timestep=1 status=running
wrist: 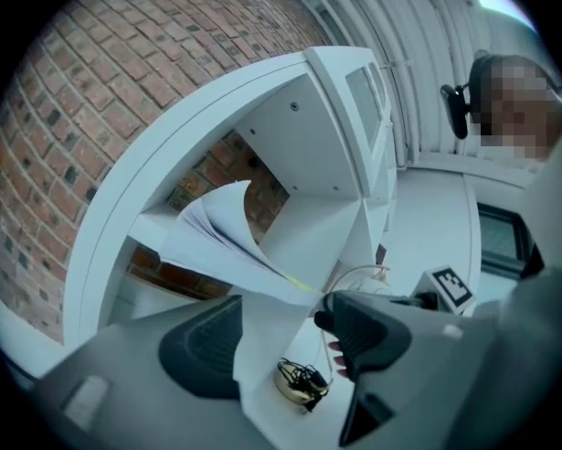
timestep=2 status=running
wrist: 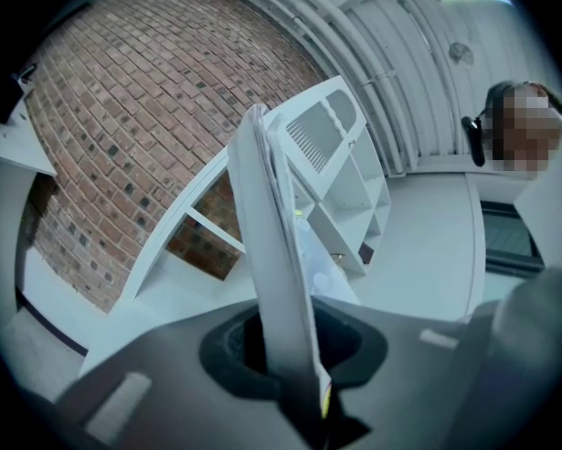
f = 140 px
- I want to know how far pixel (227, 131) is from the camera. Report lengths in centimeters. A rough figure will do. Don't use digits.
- Fifty-four centimetres
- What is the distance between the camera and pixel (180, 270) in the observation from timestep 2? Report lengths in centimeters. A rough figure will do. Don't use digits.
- Forty-three centimetres
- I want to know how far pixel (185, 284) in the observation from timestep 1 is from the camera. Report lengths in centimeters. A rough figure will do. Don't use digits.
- Thirty-five centimetres
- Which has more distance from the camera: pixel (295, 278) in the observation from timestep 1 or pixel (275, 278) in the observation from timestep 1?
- Pixel (295, 278) in the observation from timestep 1
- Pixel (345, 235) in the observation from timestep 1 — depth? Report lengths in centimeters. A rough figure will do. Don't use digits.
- Twenty-six centimetres
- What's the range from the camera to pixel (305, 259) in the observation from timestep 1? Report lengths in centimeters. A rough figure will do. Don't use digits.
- Twenty-eight centimetres
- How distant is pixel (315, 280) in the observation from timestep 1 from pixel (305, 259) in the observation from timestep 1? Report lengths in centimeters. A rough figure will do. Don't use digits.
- Five centimetres
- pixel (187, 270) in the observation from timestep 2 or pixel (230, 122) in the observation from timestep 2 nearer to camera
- Pixel (187, 270) in the observation from timestep 2
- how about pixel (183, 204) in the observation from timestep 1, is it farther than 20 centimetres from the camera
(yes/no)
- Yes
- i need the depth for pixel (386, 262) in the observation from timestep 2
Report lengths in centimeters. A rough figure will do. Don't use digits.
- Ninety-six centimetres
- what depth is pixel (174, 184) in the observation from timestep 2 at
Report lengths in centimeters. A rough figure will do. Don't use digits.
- Forty-six centimetres
